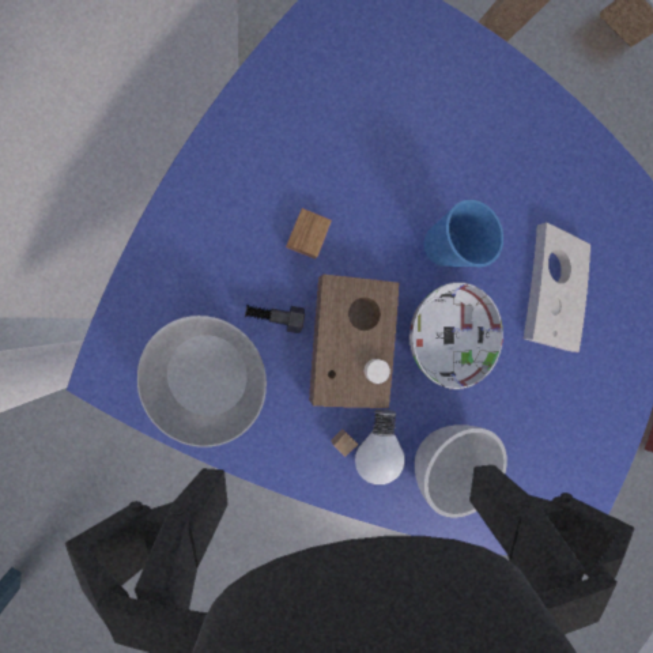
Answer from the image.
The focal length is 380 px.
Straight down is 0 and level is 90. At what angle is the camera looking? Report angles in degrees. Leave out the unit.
10
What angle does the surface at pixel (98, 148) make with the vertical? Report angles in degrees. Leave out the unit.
0
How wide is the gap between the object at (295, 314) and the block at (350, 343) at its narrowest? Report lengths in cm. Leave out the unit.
1.4
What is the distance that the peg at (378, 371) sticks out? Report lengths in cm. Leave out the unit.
1.2
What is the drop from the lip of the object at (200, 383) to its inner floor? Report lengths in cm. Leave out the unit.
4.9
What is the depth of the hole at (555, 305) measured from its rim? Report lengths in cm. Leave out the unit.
0.3
